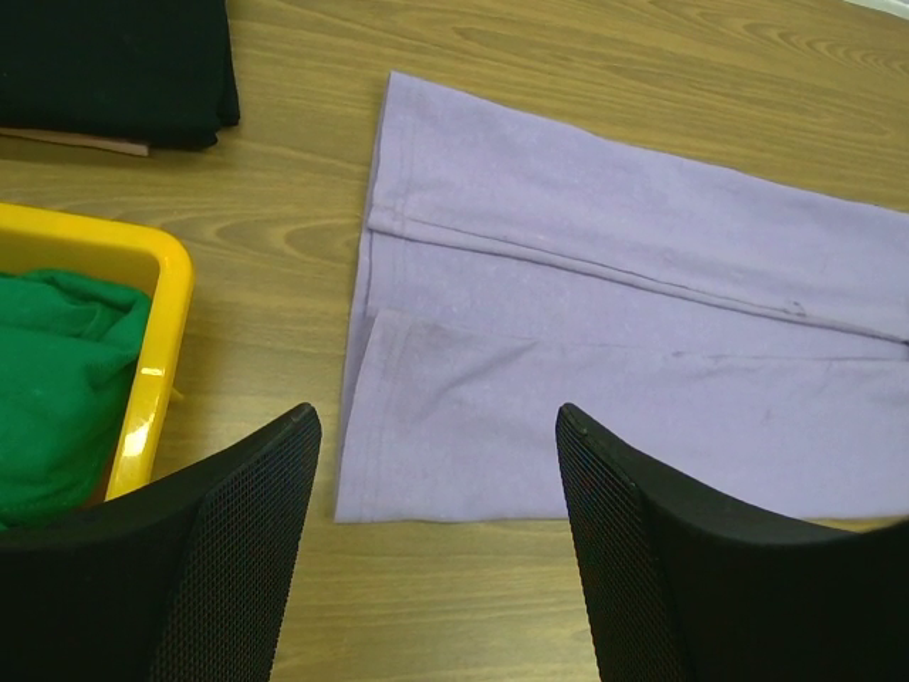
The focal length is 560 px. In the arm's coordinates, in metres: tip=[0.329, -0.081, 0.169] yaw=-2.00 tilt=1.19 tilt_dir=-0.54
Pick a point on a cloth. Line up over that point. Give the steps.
Cloth: pixel (71, 327)
Where the gripper would land: (368, 468)
Offset right in the picture: about -0.126 m
Offset up in the picture: about 0.046 m
Picture right, in the arm's axes = (cos(yaw), sin(yaw)) = (cos(-2.00), sin(-2.00)) = (-0.416, -0.909)
Picture up, in the arm's axes = (-sin(yaw), cos(yaw)) = (0.909, -0.416)
Move = offset right * picture right + offset up * picture up = -0.126 * (-0.416, -0.909) + 0.046 * (0.909, -0.416) = (0.094, 0.095) m
Target = tip + move = (0.329, -0.081) + (0.094, 0.095) = (0.423, 0.014) m
Length of the move = sqrt(0.094^2 + 0.095^2) = 0.134 m
Lined up to begin with (within 0.02 m)? 0.134 >= 0.02, so no
